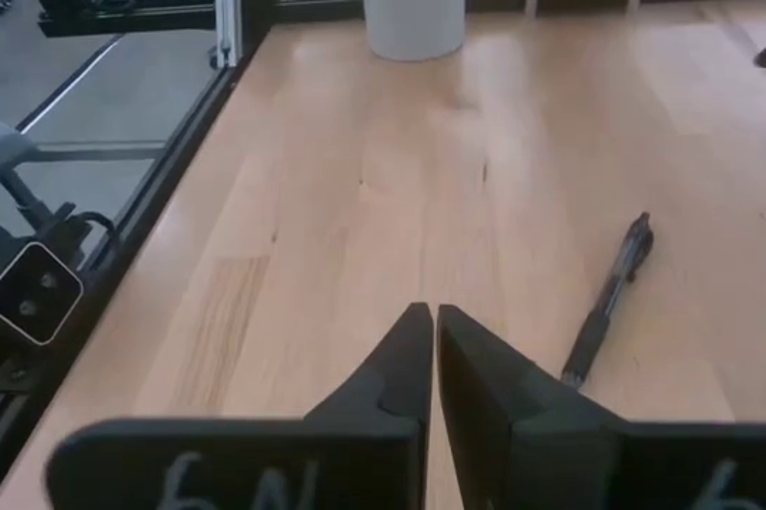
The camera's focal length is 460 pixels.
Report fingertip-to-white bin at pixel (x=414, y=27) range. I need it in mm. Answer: ~401 mm.
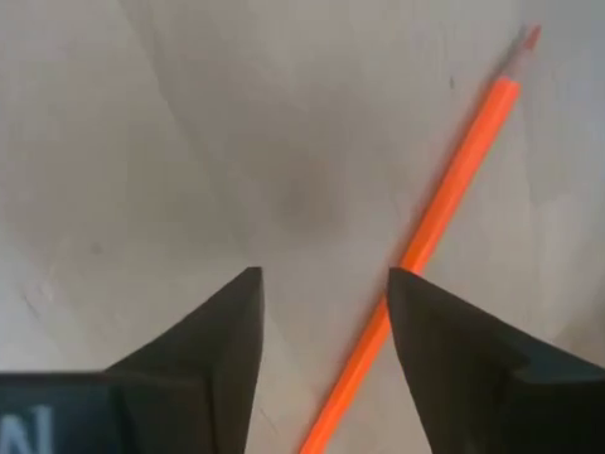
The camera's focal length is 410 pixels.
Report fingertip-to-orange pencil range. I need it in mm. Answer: ~77 mm.
